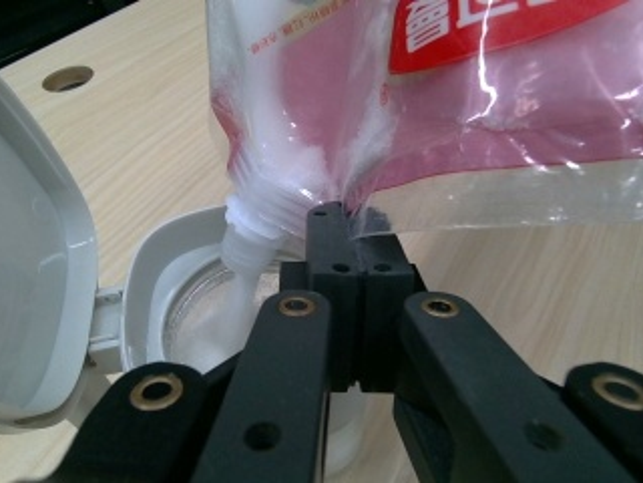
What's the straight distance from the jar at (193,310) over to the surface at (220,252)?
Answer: 22 mm
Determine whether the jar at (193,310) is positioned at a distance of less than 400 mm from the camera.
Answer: yes
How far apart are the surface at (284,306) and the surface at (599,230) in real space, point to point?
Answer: 268 mm
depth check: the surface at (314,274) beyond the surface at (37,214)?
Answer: no
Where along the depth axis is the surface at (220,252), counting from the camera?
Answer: 156 mm
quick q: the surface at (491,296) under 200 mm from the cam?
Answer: no
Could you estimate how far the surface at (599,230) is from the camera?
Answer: 275 mm
